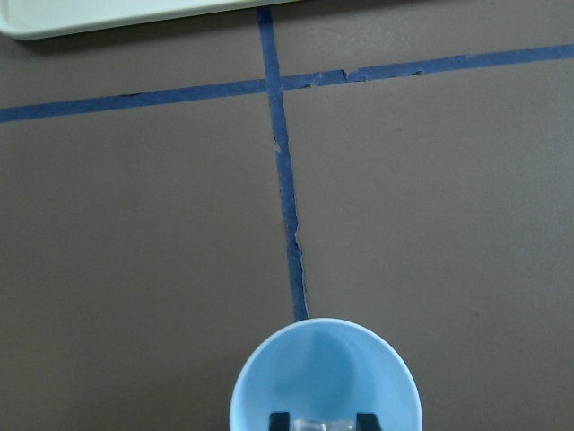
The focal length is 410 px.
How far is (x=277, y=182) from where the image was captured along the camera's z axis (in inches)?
10.54

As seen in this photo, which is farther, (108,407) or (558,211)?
(558,211)

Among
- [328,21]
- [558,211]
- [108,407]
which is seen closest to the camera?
[108,407]

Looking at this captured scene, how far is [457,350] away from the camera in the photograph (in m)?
0.25

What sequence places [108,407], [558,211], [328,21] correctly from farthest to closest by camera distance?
[328,21]
[558,211]
[108,407]

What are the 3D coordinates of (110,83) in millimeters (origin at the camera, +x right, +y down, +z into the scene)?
(-119, -88, 278)

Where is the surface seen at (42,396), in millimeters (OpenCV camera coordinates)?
(-146, 108, 245)

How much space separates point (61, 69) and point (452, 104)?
0.26 m

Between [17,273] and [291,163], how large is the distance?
185 mm

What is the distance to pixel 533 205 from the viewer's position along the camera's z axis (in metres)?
0.27

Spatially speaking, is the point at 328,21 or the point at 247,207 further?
the point at 328,21

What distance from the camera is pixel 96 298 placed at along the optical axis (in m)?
0.26

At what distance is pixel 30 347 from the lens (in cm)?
25.0

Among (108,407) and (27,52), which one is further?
(27,52)

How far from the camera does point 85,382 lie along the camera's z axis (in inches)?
9.71

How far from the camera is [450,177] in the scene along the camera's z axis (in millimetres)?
269

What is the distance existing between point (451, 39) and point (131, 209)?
0.24 meters

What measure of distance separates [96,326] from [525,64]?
0.33m

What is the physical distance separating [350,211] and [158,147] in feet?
0.43

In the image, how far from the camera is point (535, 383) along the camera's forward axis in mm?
247

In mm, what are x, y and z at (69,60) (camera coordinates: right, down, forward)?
(-148, -104, 281)

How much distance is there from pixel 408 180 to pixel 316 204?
0.204ft

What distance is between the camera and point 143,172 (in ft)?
0.88
